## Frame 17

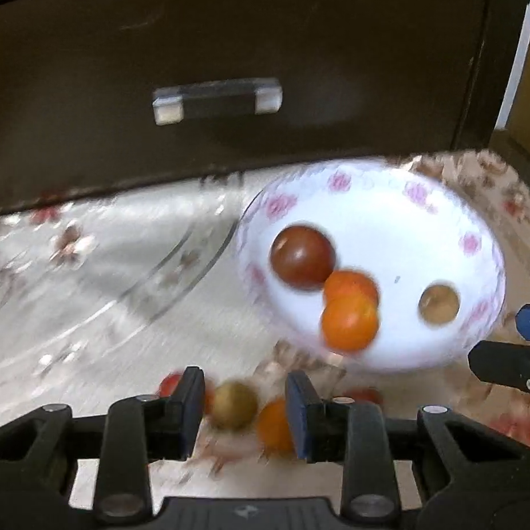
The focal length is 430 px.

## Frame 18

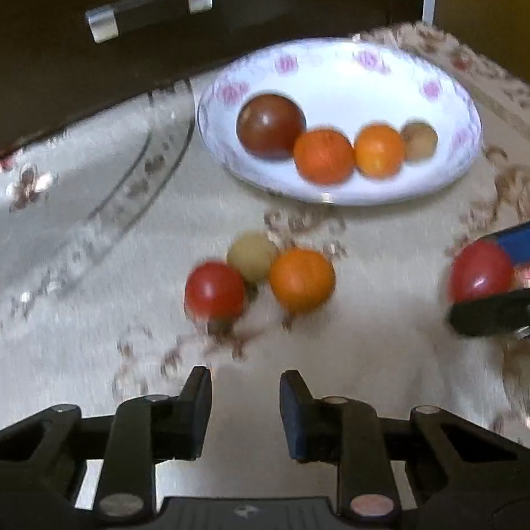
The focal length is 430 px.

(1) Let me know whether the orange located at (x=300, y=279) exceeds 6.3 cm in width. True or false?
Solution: False.
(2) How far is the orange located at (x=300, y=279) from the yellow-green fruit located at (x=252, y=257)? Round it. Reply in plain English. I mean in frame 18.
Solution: Straight-line distance, the orange located at (x=300, y=279) to the yellow-green fruit located at (x=252, y=257): 3 cm.
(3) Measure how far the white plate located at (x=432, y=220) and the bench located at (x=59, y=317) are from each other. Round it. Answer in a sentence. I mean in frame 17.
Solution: In the real scene, the white plate located at (x=432, y=220) and the bench located at (x=59, y=317) are separated by 28 cm, point to point.
